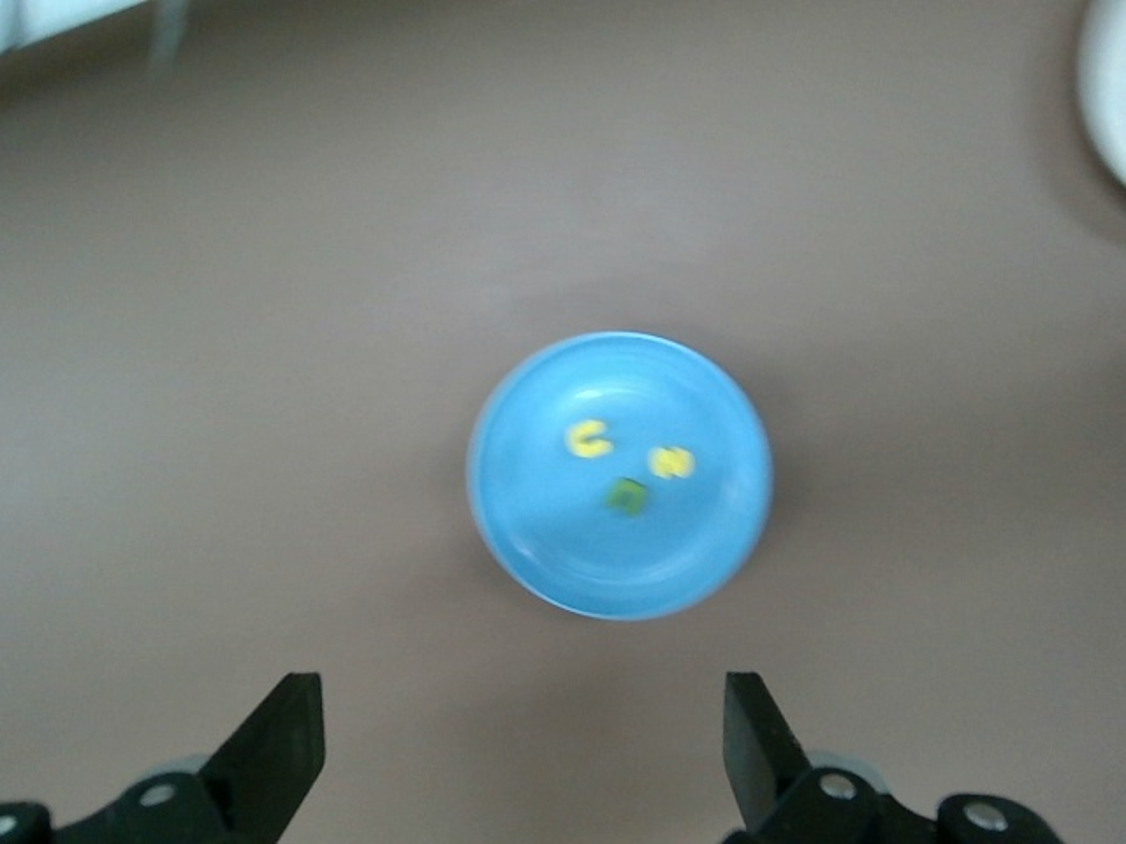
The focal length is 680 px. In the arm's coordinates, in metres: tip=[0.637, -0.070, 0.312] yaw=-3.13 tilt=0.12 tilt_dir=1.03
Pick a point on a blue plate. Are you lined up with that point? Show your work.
Blue plate: pixel (620, 452)
Spot straight below the gripper: (582, 434)
Gap right in the image ~ 0.026 m
Gap up in the image ~ -0.013 m
Image right, in the arm's axes = (cos(yaw), sin(yaw)) = (cos(-3.13), sin(-3.13)) = (-1.000, -0.012)
Image up, in the arm's axes = (-sin(yaw), cos(yaw)) = (0.012, -1.000)
Move = gap right * image right + gap up * image up = 0.026 * (-1.000, -0.012) + (-0.013) * (0.012, -1.000) = (-0.026, 0.013) m
New position = tip + move = (0.637, -0.070) + (-0.026, 0.013) = (0.611, -0.057) m
Distance to move = sqrt((-0.026)**2 + 0.013**2) = 0.029 m
Lined up (within 0.02 m)? 0.029 >= 0.02, so no
